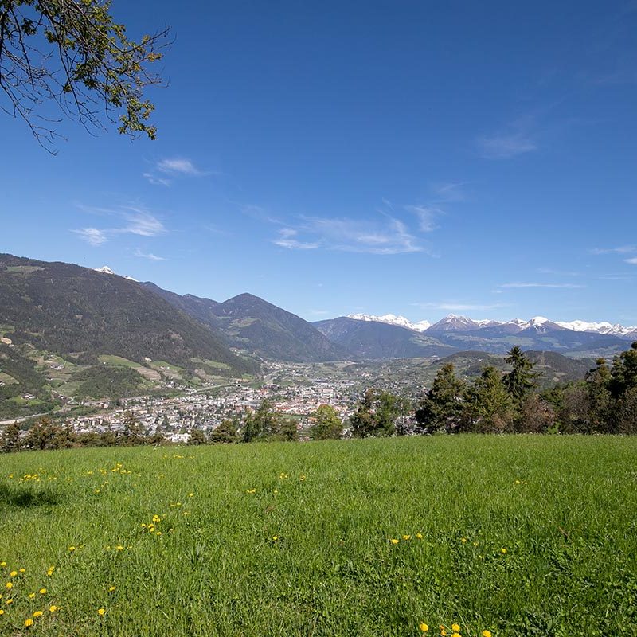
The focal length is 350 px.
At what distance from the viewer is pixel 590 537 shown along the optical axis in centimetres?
469

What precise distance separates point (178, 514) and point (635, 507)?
7.30 meters

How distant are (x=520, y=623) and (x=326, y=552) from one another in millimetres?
2194

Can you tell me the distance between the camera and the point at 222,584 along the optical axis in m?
4.02

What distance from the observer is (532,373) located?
4262cm

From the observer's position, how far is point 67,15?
496cm

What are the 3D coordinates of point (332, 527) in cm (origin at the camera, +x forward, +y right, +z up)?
(522, 21, -308)

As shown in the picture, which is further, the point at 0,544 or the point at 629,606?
the point at 0,544

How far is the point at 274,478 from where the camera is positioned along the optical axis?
26.5ft

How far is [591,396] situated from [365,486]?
43.3 m

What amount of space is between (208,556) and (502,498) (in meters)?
4.75

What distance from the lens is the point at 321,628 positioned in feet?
10.9

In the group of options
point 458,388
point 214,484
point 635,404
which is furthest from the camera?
point 458,388

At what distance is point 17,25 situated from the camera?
490cm

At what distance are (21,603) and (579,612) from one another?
571cm

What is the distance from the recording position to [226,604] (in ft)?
12.0

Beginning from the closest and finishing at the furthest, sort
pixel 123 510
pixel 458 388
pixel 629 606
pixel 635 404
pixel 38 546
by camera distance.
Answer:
pixel 629 606, pixel 38 546, pixel 123 510, pixel 635 404, pixel 458 388

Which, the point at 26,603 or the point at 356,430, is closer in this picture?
the point at 26,603

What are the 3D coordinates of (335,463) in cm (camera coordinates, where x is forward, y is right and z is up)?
(981, 47, -400)

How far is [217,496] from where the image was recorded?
22.4ft

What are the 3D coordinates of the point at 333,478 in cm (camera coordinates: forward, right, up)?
(795, 33, -358)

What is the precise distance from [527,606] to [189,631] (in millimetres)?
3282

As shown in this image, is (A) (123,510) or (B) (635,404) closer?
(A) (123,510)
